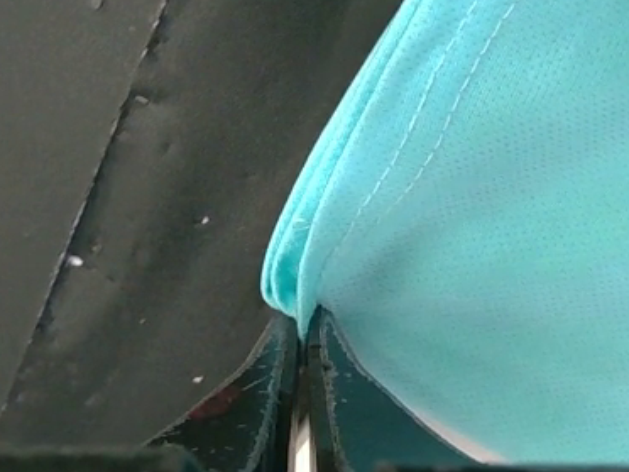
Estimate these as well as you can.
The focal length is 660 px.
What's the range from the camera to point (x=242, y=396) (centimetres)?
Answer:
about 10.1 cm
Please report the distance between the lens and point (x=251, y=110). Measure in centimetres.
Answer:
about 13.2 cm
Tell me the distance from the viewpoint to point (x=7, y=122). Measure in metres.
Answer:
about 0.138 m
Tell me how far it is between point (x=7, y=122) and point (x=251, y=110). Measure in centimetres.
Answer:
about 5.1 cm
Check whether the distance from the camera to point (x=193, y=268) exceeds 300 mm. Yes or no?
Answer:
no
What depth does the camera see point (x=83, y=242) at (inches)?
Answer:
about 5.8 in
